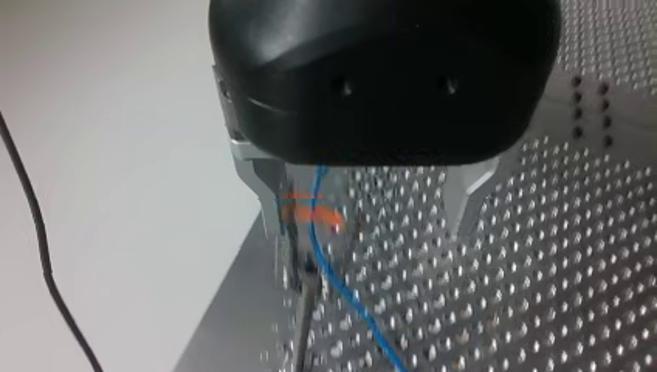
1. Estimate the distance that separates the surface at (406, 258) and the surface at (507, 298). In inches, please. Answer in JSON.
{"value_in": 3.1}
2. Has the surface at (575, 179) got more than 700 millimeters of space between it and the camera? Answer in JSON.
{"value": false}
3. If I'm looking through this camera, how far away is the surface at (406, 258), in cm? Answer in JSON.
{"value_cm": 36.5}
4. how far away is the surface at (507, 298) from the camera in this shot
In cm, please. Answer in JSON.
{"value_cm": 35.3}
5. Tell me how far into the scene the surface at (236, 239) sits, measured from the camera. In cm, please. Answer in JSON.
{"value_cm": 36.7}
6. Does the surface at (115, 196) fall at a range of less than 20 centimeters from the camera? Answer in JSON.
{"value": false}
